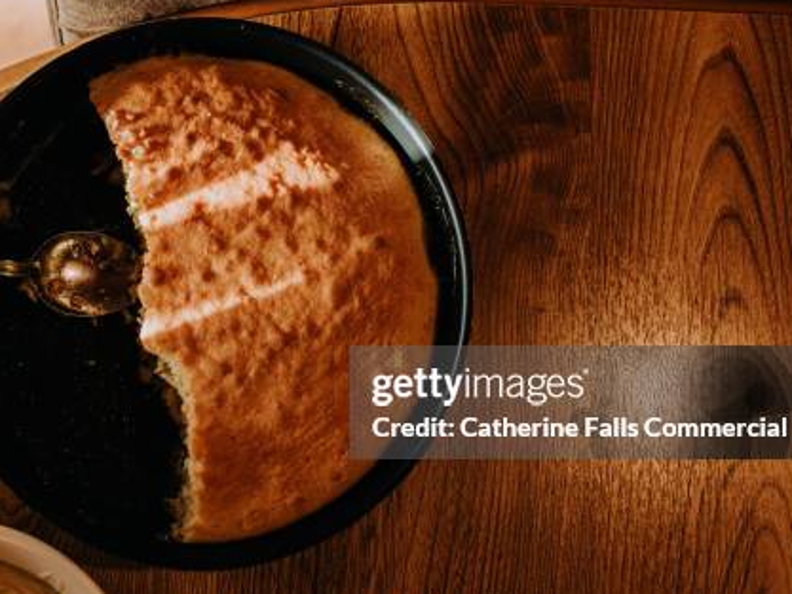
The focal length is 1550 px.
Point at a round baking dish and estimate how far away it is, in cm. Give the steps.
Pixel: (97, 365)
Opposite edges: (37, 509), (234, 23)
Size in the image = sqrt((234 - 37)^2 + (509 - 23)^2) = 524 px
Physical size ≈ 25.3 cm
Depth = focal length * physical size / size in the image = 1550 * 25.3 / 524 = 74.8 cm
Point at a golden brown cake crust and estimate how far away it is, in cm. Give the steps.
Pixel: (263, 274)
Opposite edges: (236, 61), (293, 517)
Size in the image = sqrt((293 - 236)^2 + (517 - 61)^2) = 460 px
Physical size ≈ 21.7 cm
Depth = focal length * physical size / size in the image = 1550 * 21.7 / 460 = 73.1 cm
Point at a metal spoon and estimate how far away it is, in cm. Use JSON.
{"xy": [46, 270], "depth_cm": 73.4}
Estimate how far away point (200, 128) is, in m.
0.75
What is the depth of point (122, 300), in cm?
74.6
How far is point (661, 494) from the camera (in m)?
0.78
